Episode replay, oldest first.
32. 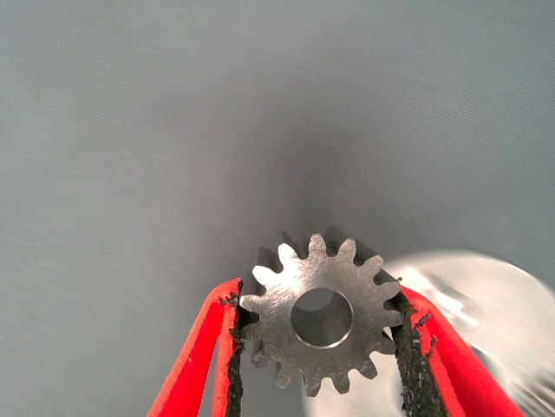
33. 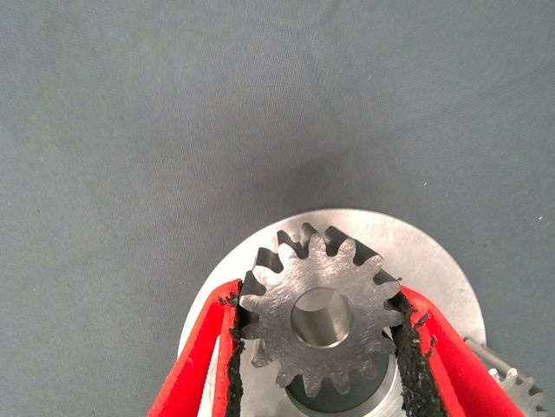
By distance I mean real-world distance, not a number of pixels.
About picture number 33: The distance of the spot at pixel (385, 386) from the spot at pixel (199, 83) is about 16 cm.
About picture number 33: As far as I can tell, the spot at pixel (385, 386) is 15 cm from the camera.
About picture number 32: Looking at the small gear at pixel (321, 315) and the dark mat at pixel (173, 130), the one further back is the dark mat.
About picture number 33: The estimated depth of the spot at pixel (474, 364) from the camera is 7 cm.
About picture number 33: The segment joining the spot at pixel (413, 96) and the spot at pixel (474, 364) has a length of 12 cm.
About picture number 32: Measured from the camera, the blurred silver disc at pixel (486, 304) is 17 cm away.
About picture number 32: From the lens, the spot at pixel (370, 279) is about 8 cm away.
